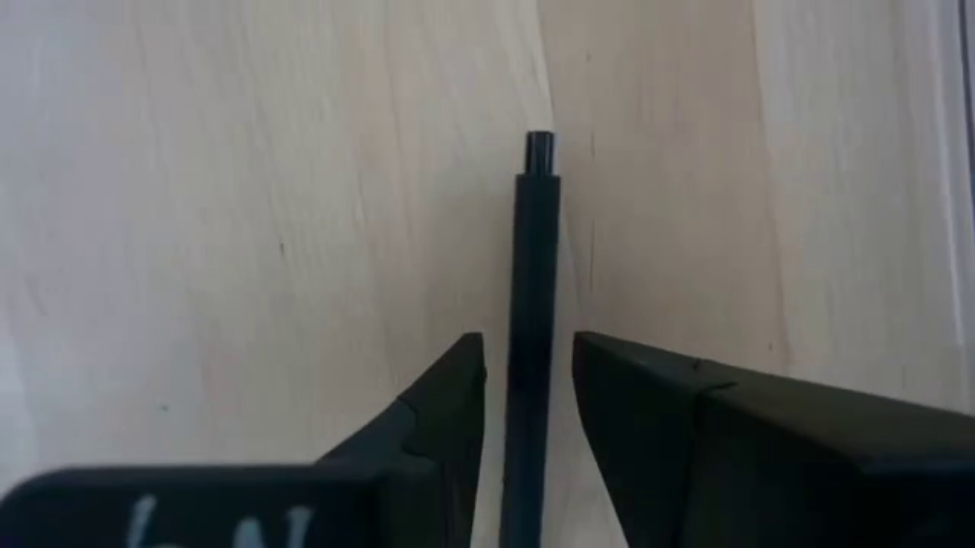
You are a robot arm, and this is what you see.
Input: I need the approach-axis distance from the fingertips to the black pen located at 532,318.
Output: about 12 mm
